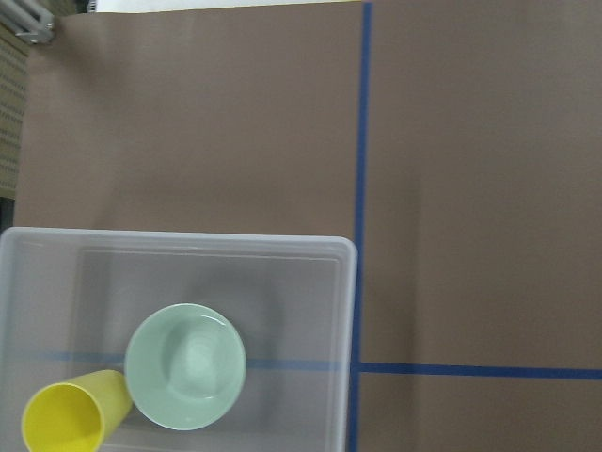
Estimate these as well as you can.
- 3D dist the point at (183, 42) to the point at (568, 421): 57.0 centimetres
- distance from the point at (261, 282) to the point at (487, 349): 24.0 centimetres
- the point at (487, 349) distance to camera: 43.7 centimetres
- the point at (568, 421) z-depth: 42.3 centimetres
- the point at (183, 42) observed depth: 50.6 centimetres
